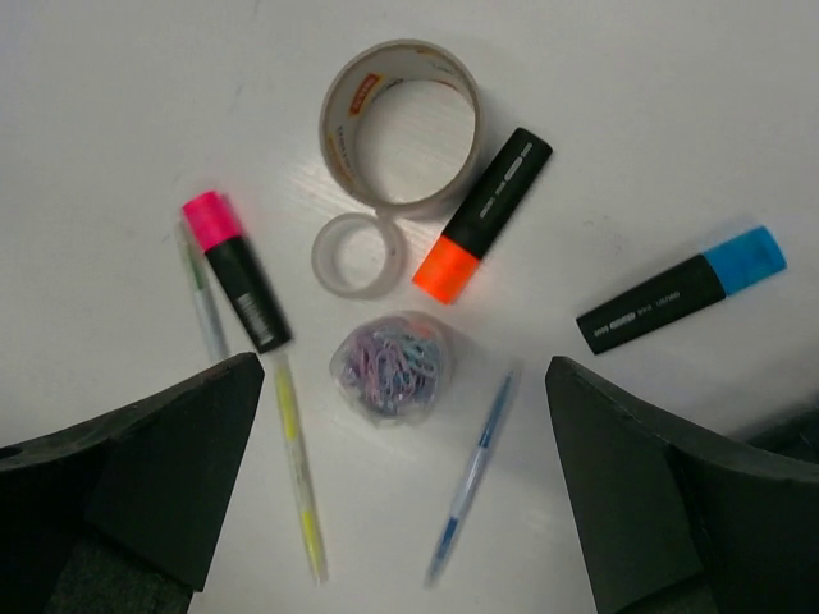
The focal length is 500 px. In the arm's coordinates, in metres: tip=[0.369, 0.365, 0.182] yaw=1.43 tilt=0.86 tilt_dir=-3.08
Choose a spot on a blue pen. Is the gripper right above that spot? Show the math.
Blue pen: at (470, 480)
Going straight down, the gripper lands at: (471, 326)
Error right in the picture ~ -0.001 m
Error up in the picture ~ -0.094 m
Picture right, in the arm's axes = (cos(yaw), sin(yaw)) = (cos(1.43), sin(1.43)) = (0.140, 0.990)
Picture up, in the arm's axes = (-sin(yaw), cos(yaw)) = (-0.990, 0.140)
Move = error right * picture right + error up * picture up = -0.001 * (0.140, 0.990) + (-0.094) * (-0.990, 0.140) = (0.093, -0.014) m
New position = tip + move = (0.369, 0.365) + (0.093, -0.014) = (0.462, 0.351) m
Distance to move = sqrt(0.093**2 + (-0.014)**2) = 0.094 m
Lined up (within 0.02 m)? 0.094 >= 0.02, so no
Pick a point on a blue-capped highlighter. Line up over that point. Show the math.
Blue-capped highlighter: at (744, 261)
Going straight down, the gripper lands at: (471, 326)
Error right in the picture ~ 0.141 m
Error up in the picture ~ 0.038 m
Picture right, in the arm's axes = (cos(yaw), sin(yaw)) = (cos(1.43), sin(1.43)) = (0.140, 0.990)
Picture up, in the arm's axes = (-sin(yaw), cos(yaw)) = (-0.990, 0.140)
Move = error right * picture right + error up * picture up = 0.141 * (0.140, 0.990) + 0.038 * (-0.990, 0.140) = (-0.018, 0.145) m
New position = tip + move = (0.369, 0.365) + (-0.018, 0.145) = (0.351, 0.510) m
Distance to move = sqrt((-0.018)**2 + 0.145**2) = 0.146 m
Lined up to begin with (within 0.02 m)? 0.146 >= 0.02, so no
